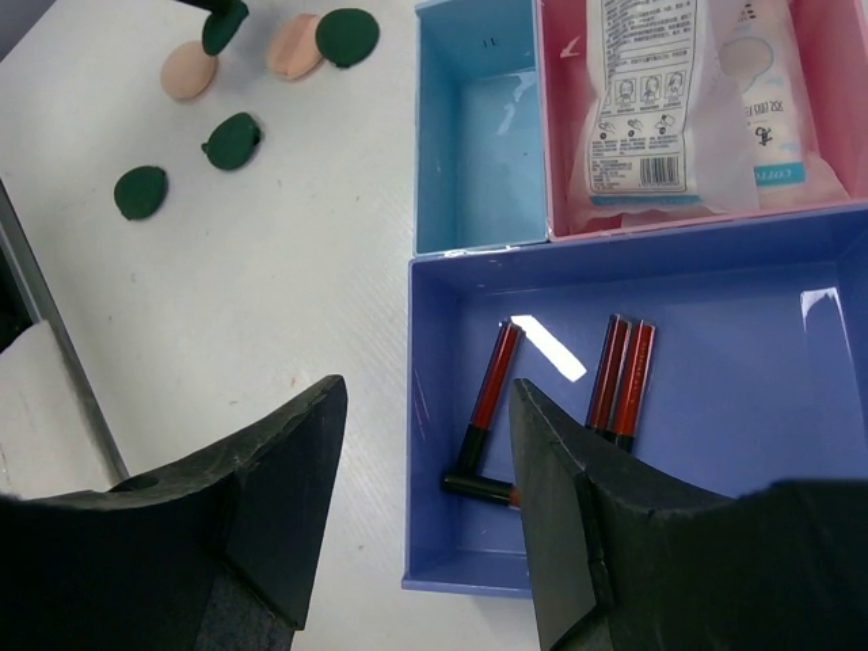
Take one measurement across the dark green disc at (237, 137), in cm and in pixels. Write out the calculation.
Actual size ≈ 5.2 cm
Edge pixels: (212, 163), (254, 121)
Apparent size = √((254 - 212)² + (163 - 121)²) = 59 px
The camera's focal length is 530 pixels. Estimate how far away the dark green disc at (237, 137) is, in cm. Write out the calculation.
Distance from the camera = focal length · actual size / apparent size = 530 · 5.2 / 59 = 46.7 cm
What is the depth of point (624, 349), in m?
0.300
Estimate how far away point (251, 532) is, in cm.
8.1
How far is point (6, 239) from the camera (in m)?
0.526
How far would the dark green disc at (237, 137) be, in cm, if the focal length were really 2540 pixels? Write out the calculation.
Distance from the camera = focal length · actual size / apparent size = 2540 · 5.2 / 59 = 223.9 cm
